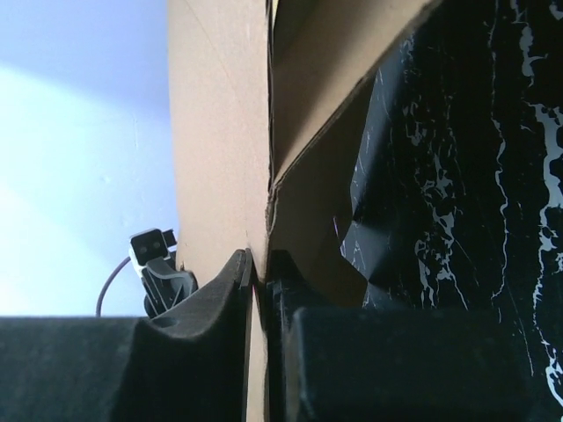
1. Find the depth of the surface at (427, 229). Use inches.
Looks like 13.0 inches.
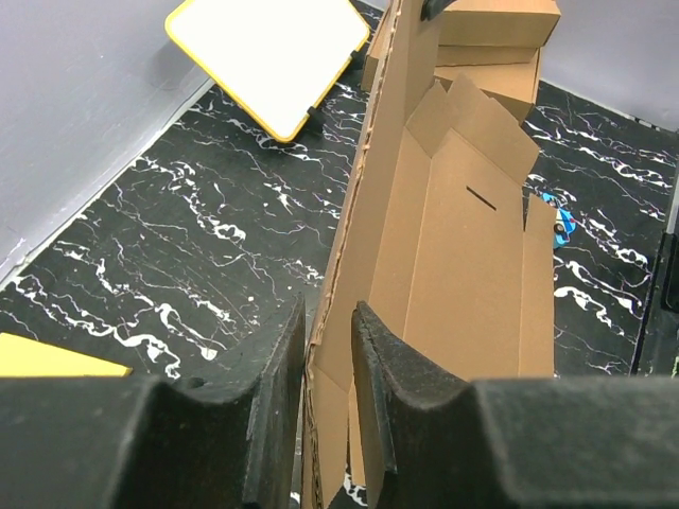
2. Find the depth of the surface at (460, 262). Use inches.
Looks like 15.4 inches.
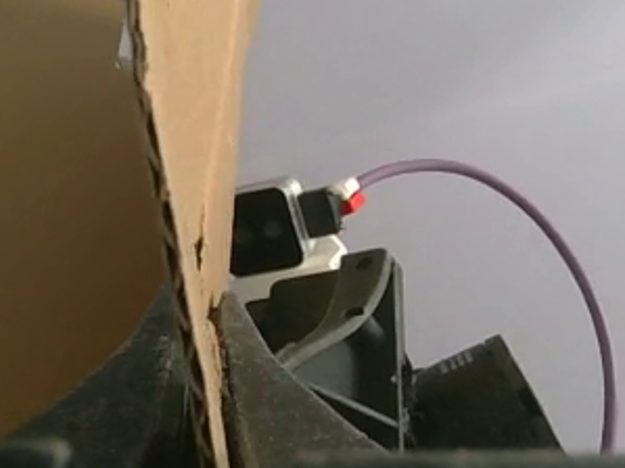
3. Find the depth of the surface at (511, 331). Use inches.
Looks like 29.6 inches.
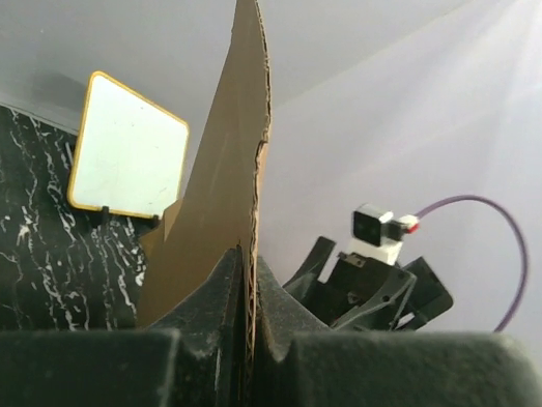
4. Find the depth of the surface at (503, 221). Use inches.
Looks like 30.2 inches.
